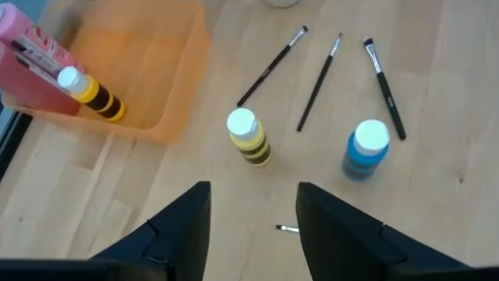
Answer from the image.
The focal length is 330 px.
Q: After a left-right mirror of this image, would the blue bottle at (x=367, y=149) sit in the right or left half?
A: left
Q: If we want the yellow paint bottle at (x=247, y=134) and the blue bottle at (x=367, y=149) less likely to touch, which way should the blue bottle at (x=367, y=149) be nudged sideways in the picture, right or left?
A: right
